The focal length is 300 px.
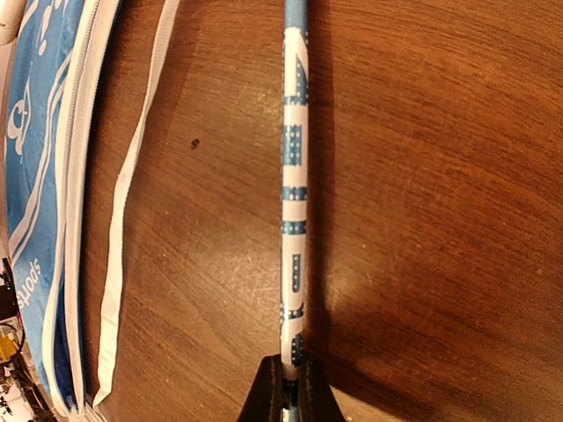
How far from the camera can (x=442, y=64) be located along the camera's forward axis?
6.5 cm

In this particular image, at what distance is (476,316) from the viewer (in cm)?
6.8

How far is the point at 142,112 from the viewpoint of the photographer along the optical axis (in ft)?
0.391

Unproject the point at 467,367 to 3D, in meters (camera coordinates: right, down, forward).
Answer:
(0.054, 0.047, 0.069)

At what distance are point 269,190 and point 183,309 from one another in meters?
0.071

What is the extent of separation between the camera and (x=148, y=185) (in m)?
0.125

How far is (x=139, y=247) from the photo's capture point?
13.4 centimetres

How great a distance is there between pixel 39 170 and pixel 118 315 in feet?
0.394

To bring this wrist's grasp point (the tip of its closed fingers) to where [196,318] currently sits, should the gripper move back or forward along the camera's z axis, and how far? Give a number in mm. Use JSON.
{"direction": "forward", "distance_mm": 28}

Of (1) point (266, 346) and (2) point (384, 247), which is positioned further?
(1) point (266, 346)

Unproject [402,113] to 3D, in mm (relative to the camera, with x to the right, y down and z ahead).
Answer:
(31, -25, 72)

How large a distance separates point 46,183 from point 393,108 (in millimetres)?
214

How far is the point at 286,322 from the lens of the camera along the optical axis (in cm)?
8.3

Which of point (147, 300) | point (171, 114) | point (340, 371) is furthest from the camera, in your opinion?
point (147, 300)

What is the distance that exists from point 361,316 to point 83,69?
0.173 meters

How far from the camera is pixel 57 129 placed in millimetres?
137

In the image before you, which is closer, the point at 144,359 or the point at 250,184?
the point at 250,184

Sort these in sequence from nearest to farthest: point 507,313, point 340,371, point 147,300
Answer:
point 507,313
point 340,371
point 147,300

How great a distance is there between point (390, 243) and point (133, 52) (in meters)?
0.146

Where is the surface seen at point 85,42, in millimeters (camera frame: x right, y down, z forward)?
(-106, -88, 116)

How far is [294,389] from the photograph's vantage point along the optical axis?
8.2cm

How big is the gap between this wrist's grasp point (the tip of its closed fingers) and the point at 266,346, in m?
0.015

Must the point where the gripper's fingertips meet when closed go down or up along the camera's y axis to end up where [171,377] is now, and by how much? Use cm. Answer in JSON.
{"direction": "down", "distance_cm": 4.0}

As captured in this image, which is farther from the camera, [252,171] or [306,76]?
[252,171]

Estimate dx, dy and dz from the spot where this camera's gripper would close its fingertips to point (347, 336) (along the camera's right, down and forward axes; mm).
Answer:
(18, -14, -5)

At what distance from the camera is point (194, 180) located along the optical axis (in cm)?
11.0

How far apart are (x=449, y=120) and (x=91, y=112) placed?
163 mm
